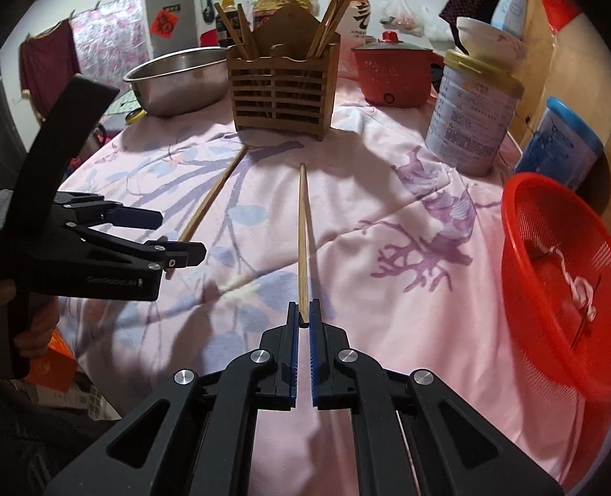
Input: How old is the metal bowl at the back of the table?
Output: Can't tell from the photo.
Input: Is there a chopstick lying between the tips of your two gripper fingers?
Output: Yes, the end of a chopstick is between the fingertips.
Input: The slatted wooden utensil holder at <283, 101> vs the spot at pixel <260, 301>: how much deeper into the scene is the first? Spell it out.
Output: Eleven centimetres
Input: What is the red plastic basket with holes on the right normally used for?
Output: Draining or holding washed food.
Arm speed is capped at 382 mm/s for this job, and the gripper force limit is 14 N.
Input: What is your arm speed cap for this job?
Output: 382 mm/s.
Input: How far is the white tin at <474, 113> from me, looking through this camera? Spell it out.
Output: Twenty-three centimetres
